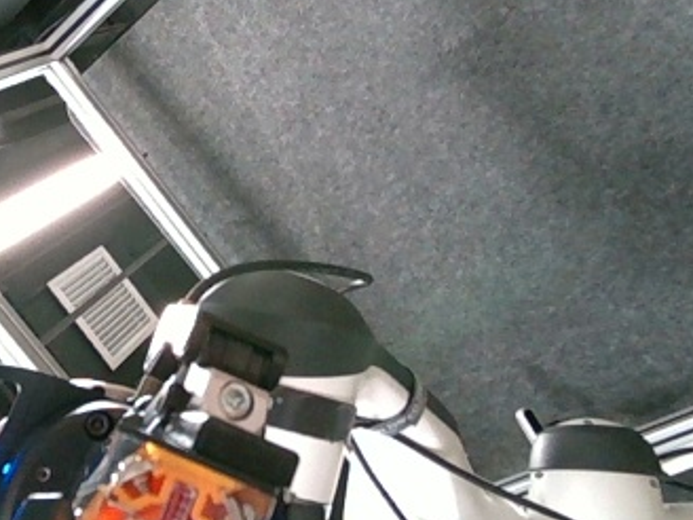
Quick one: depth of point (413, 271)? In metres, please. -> The camera is 1.567 m from point (413, 271).
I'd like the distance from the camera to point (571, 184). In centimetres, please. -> It's about 142.5 cm away.
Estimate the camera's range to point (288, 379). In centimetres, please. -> 42.5 cm.
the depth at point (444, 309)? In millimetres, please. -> Looks like 1581 mm.
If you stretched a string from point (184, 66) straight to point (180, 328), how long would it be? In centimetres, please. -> Estimated: 134.1 cm.
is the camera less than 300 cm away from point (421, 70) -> Yep.
